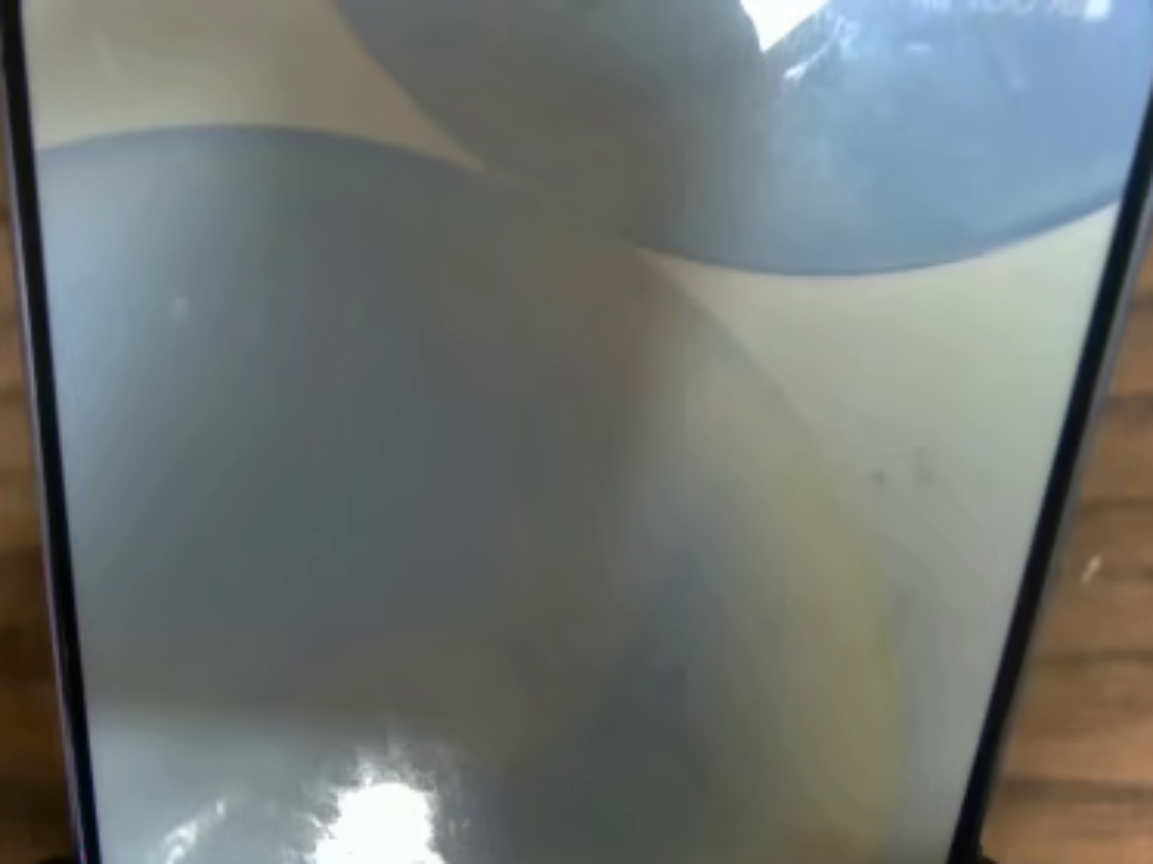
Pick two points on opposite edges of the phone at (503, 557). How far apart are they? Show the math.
Actual size ~ 7.6 cm
Edges: (48, 557), (1049, 557)
Apparent size = 1049 - 48 = 1001 px
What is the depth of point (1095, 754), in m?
0.091
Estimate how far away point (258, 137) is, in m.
0.066
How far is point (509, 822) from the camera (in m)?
0.083
